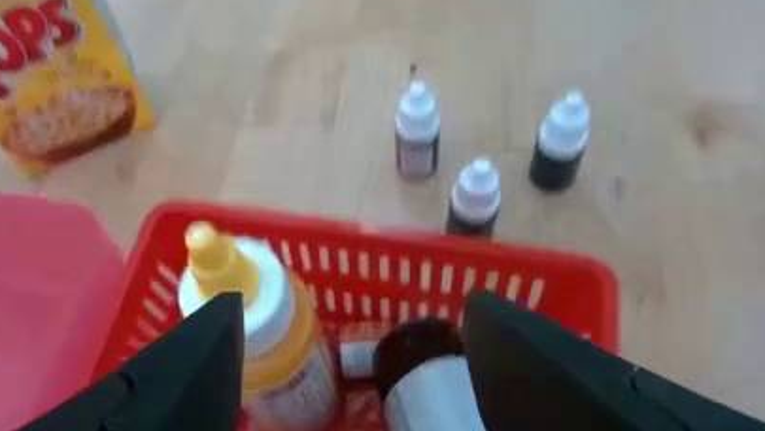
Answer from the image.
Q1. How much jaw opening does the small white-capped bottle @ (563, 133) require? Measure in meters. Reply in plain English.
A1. Width-wise, the small white-capped bottle @ (563, 133) comes in at 0.017 m.

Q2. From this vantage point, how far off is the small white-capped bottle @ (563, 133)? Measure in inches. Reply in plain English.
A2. The z-distance from the camera to the small white-capped bottle @ (563, 133) is 8.9 in.

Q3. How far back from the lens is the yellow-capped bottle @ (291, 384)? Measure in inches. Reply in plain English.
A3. The camera is separated from the yellow-capped bottle @ (291, 384) by 6.6 in.

